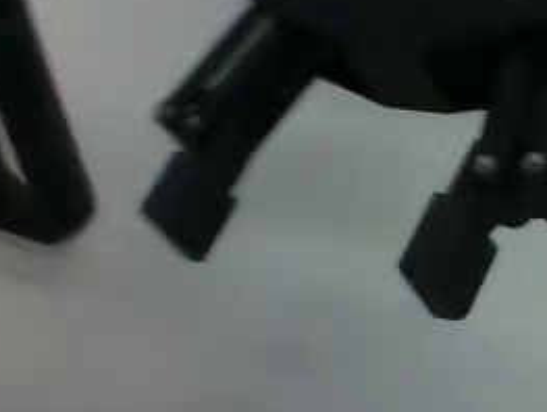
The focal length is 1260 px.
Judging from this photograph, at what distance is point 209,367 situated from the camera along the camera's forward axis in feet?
1.309

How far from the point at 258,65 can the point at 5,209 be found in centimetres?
15.5

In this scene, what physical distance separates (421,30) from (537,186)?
0.043 m

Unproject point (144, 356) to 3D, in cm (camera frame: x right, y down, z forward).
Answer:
(-4.0, 4.7, 40.2)

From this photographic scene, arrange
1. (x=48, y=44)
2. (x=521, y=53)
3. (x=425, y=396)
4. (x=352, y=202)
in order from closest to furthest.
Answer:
1. (x=521, y=53)
2. (x=425, y=396)
3. (x=352, y=202)
4. (x=48, y=44)

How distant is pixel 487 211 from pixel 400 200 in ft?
0.699

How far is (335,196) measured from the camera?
468mm

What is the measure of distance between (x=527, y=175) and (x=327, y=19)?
5.7cm

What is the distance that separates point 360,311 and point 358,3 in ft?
0.557

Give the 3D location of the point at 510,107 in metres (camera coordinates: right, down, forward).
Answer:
(0.049, -0.020, 0.258)

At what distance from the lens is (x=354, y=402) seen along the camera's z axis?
0.388m

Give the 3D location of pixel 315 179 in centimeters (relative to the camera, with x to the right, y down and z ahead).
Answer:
(1.6, -1.0, 47.6)

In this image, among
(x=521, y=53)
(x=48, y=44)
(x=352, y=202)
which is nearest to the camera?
(x=521, y=53)

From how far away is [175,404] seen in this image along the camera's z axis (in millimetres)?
386

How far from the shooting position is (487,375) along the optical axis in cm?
39.8

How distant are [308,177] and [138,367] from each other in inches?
4.47

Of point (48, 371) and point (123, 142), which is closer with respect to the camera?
point (48, 371)

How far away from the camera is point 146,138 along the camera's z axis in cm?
49.4

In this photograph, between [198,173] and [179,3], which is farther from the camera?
[179,3]

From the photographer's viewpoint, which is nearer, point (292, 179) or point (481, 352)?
point (481, 352)

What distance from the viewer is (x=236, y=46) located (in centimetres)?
28.9

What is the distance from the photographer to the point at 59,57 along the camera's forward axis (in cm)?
53.8

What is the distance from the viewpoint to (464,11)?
26.4cm
